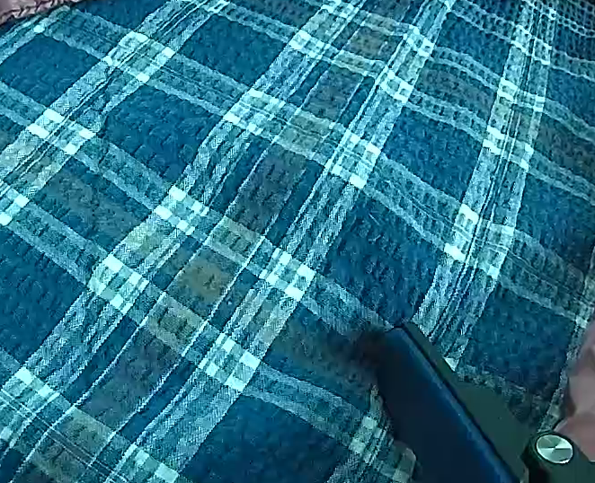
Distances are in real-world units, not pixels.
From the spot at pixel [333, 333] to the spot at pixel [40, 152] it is 7.9 cm.
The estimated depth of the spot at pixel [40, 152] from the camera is 11.9 cm.
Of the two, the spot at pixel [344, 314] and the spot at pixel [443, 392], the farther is the spot at pixel [344, 314].
